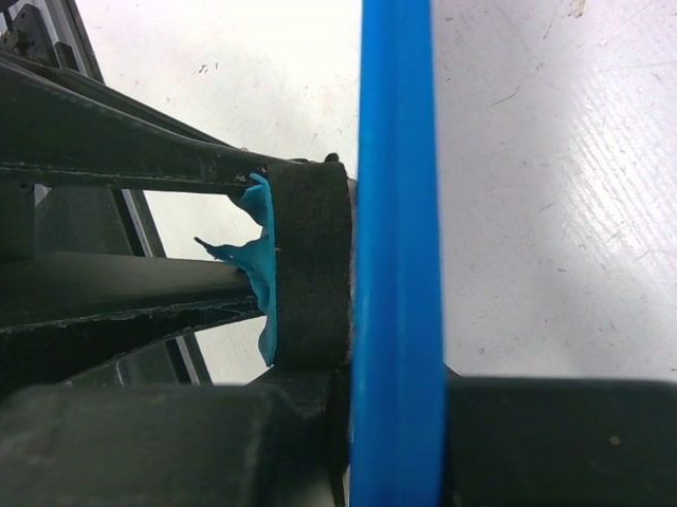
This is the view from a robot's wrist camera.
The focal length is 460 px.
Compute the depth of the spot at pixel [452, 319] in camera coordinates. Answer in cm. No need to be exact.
Depth: 27 cm.
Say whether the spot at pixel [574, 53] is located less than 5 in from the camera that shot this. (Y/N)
N
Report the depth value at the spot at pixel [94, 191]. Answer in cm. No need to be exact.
45 cm or so.
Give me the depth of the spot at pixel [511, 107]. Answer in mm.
Looks like 259 mm.
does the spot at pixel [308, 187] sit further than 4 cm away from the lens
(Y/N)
Y
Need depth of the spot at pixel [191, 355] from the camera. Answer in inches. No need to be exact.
The depth is 15 in.
